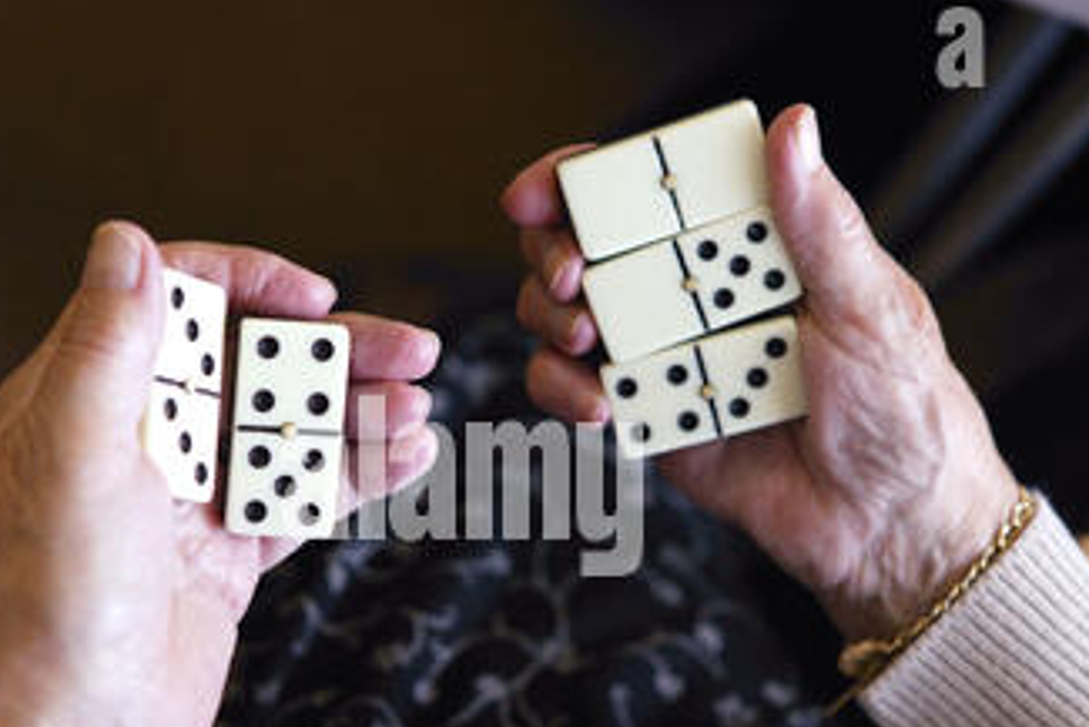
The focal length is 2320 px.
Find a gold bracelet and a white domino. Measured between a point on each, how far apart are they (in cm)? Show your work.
Gold bracelet: pixel (892, 648), depth: about 55.4 cm
White domino: pixel (189, 390), depth: about 49.2 cm
Gap in the image plane: about 17.0 cm
Depth gap = 55.4 - 49.2 = 6.2 cm
Distance = sqrt(gap in the image plane^2 + depth gap^2) = sqrt(17.0^2 + 6.2^2) = 18.1 cm
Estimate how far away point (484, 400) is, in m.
0.635
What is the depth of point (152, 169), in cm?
53.0
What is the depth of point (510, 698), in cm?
57.4
